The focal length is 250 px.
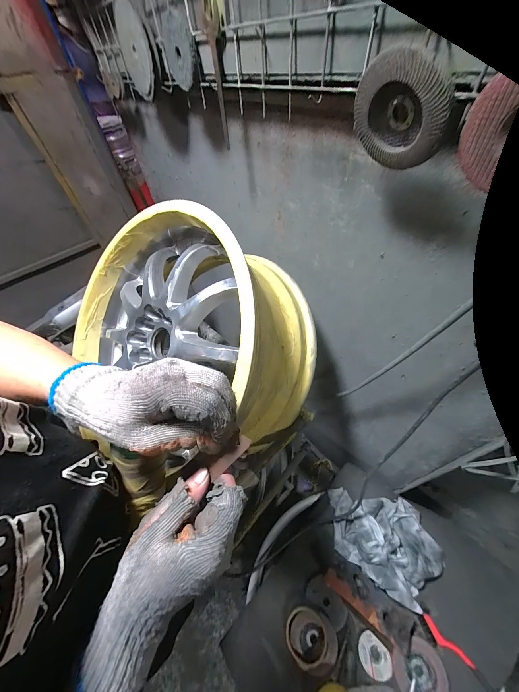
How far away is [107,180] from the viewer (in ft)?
3.52

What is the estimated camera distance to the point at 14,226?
1.03m

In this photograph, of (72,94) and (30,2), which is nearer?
(30,2)

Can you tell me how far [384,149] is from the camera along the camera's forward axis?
265 mm

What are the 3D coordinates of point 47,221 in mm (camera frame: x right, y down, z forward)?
(-934, -549, 1091)

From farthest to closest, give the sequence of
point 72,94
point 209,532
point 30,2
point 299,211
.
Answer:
1. point 72,94
2. point 30,2
3. point 299,211
4. point 209,532

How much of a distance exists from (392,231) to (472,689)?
0.82 meters

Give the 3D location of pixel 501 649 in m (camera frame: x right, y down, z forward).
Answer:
(0.452, 0.567, 0.462)

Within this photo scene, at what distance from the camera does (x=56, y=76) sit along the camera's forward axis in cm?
85.3

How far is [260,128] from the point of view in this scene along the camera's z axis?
0.43 meters

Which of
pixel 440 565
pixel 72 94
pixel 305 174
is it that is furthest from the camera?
pixel 72 94

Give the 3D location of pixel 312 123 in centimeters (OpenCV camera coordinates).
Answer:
(7.9, -32.9, 36.6)

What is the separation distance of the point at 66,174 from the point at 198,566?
4.678 ft

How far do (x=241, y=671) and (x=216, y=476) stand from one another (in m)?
0.55

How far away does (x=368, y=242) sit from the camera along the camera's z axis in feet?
1.32

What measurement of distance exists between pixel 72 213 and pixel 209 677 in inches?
68.76

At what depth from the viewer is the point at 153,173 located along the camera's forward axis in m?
0.78

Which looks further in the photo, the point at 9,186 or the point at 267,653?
the point at 9,186

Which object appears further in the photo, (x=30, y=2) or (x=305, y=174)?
(x=30, y=2)

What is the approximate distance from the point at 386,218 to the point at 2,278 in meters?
1.45

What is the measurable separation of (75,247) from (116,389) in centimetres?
133.3

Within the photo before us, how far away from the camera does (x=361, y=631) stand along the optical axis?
19.84 inches

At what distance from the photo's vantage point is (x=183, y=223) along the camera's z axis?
1.399ft
